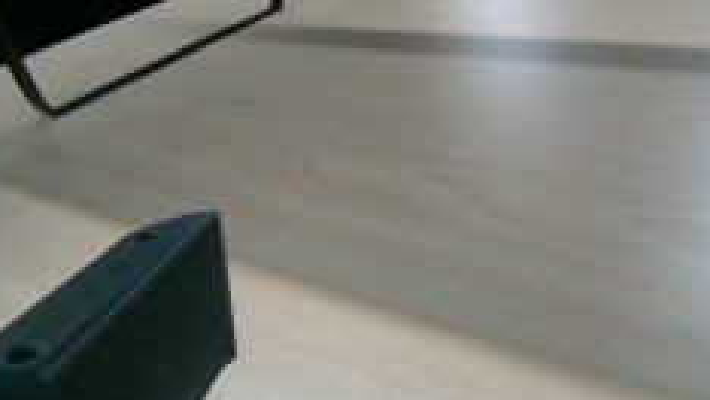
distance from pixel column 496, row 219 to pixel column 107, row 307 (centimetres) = 22.7
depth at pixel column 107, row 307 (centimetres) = 7.5
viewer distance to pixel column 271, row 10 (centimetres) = 63.6
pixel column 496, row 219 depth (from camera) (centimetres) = 28.5
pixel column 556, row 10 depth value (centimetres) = 48.9
